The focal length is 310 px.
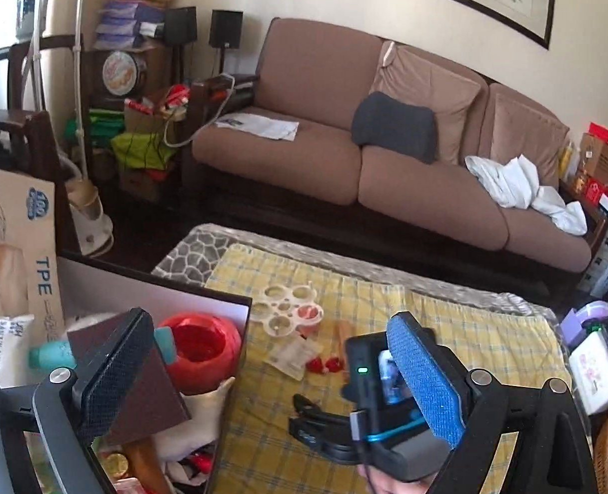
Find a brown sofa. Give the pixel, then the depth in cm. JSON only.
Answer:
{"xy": [378, 172], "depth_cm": 106.2}

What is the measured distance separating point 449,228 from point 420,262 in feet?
0.687

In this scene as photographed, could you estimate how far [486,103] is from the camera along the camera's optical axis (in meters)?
1.288

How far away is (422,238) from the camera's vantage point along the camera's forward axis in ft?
3.685

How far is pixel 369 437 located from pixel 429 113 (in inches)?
54.19

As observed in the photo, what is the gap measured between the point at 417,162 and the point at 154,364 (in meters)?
1.258

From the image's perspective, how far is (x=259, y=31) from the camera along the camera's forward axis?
1406 millimetres

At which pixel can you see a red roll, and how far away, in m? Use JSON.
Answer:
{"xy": [199, 349], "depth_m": 0.316}

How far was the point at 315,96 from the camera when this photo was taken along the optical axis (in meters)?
1.366

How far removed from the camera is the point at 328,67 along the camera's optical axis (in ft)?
4.286

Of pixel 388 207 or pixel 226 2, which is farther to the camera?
pixel 226 2

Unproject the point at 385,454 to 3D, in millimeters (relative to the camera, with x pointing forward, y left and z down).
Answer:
(171, -59, 142)

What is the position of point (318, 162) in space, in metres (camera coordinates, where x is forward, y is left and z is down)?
(1.032, -0.052, -0.289)

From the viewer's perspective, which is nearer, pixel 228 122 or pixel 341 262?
pixel 341 262

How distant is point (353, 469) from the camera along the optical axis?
0.292 metres

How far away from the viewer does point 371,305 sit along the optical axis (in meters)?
0.516

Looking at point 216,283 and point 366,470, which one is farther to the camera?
point 216,283

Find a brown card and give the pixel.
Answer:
(137, 382)

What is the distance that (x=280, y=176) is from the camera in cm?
103.6

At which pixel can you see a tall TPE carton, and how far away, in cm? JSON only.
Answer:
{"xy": [7, 242], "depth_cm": 22.4}

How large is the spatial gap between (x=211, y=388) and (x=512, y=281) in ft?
4.709
